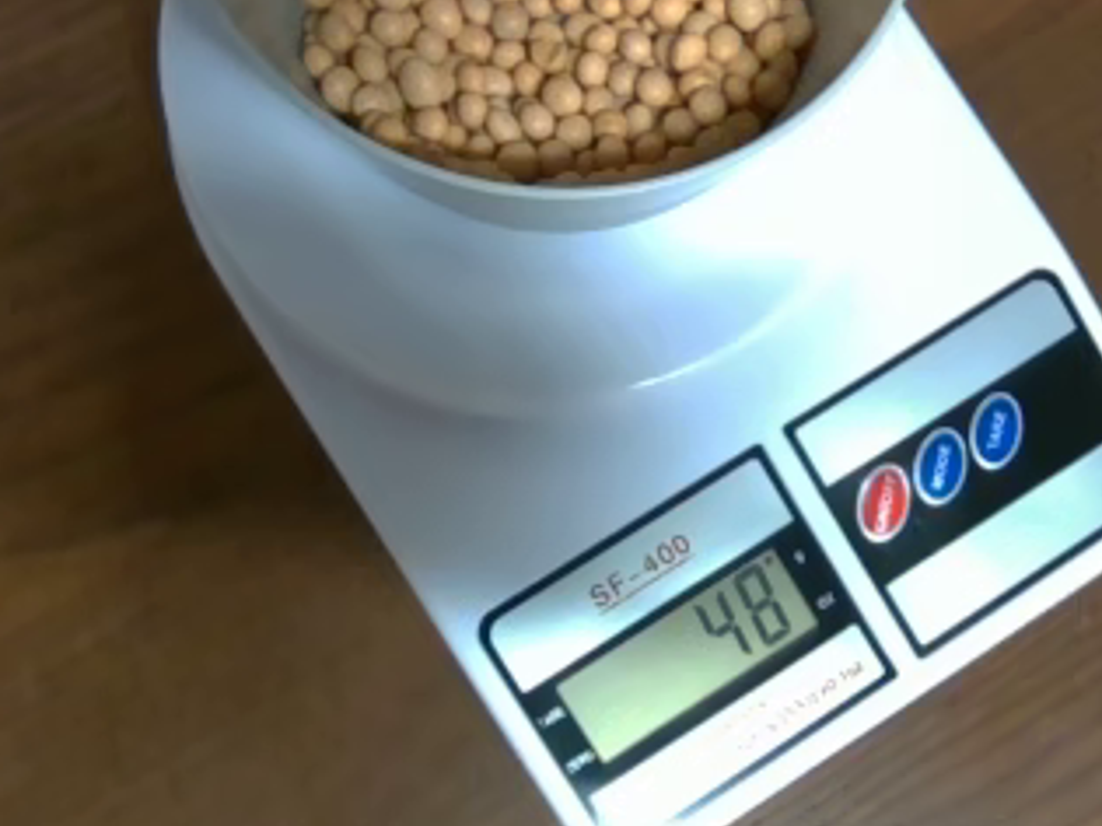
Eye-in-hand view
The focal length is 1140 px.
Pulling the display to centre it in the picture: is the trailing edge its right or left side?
right
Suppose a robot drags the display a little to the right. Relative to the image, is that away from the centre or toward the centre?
away from the centre
